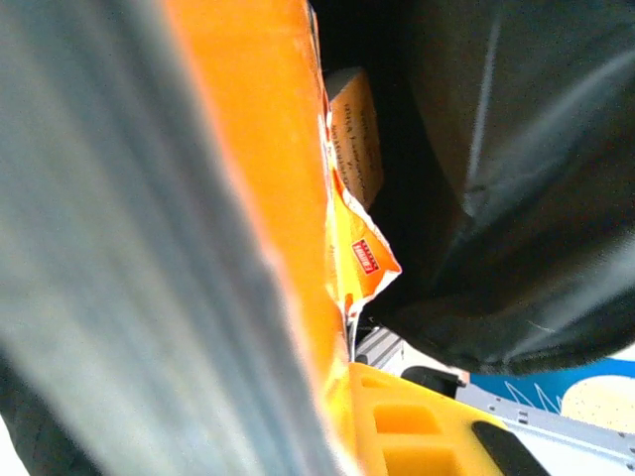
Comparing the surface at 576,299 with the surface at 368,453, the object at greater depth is the surface at 576,299.
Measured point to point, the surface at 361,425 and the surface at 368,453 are 0.7 cm apart.
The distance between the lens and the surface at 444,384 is 43.5 cm.
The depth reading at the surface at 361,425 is 6.4 cm.
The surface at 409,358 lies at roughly 76.8 cm from the camera.
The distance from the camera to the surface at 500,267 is 21.7 cm.
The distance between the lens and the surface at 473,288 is 22.8 cm.
